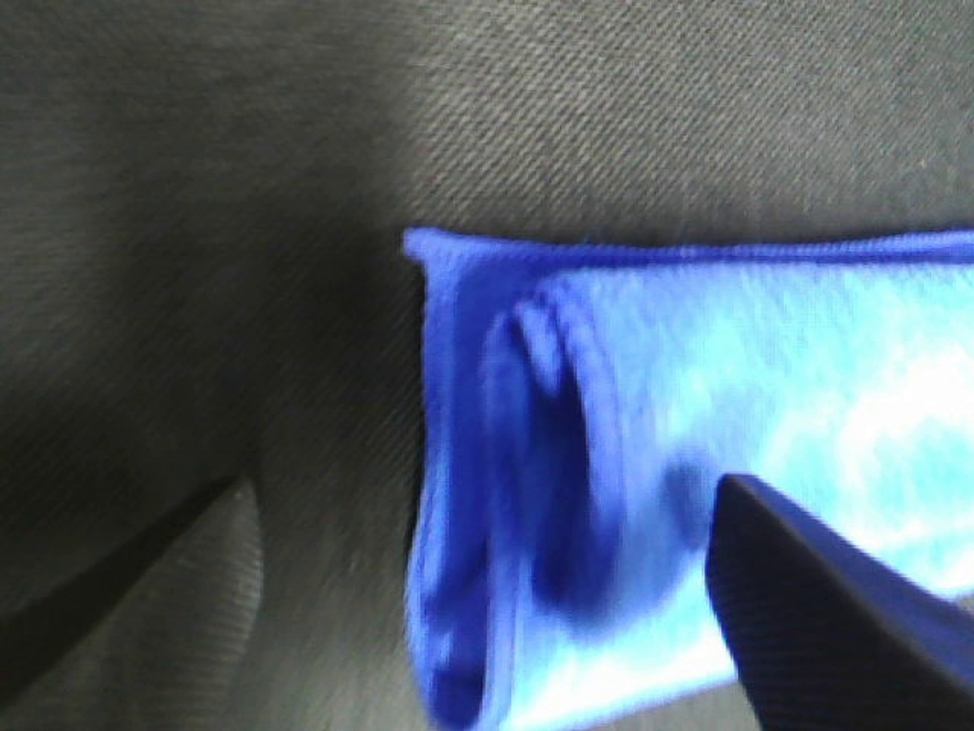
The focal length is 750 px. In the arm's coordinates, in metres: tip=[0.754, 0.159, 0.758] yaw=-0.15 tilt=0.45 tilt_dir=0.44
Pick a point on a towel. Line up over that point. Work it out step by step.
Towel: at (600, 379)
Going straight down, the gripper lands at: (449, 498)
Gap right in the picture ≈ 0.020 m
Gap up in the picture ≈ 0.024 m
Picture right, in the arm's axes = (cos(yaw), sin(yaw)) = (cos(-0.15), sin(-0.15)) = (0.989, -0.149)
Picture up, in the arm's axes = (-sin(yaw), cos(yaw)) = (0.149, 0.989)
Move = gap right × picture right + gap up × picture up = 0.020 × (0.989, -0.149) + 0.024 × (0.149, 0.989) = (0.023, 0.021) m
Target = tip + move = (0.754, 0.159) + (0.023, 0.021) = (0.777, 0.180) m
Distance to move = √(0.023² + 0.021²) = 0.031 m
Lined up already (within 0.02 m)? 0.031 ≥ 0.02, so no
